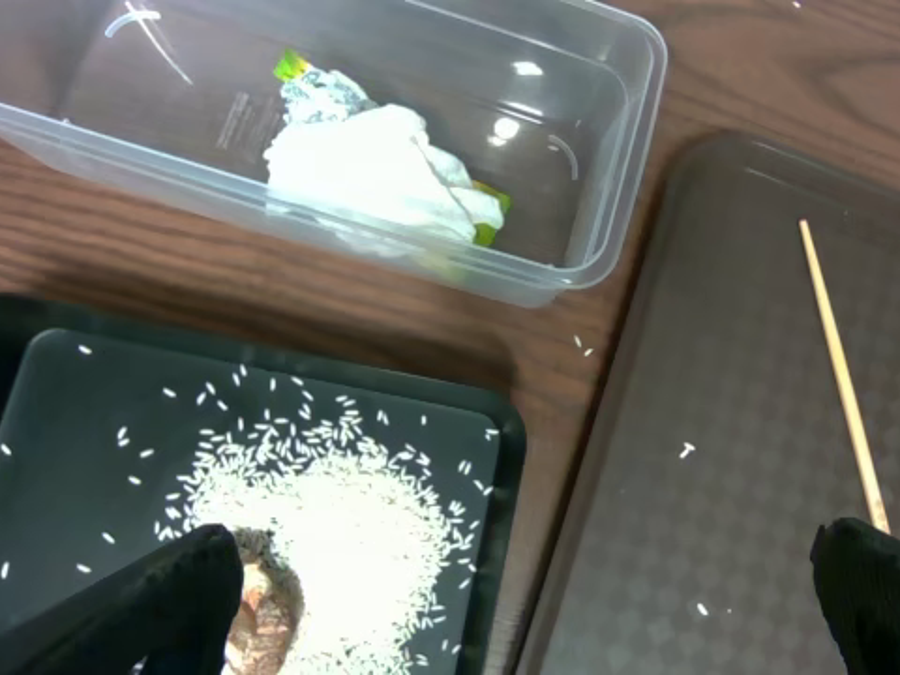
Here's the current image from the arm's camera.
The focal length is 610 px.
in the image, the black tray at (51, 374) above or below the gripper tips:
above
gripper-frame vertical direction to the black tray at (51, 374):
down
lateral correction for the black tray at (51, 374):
left
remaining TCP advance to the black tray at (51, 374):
0.199 metres
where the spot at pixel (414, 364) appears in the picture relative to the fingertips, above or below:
above
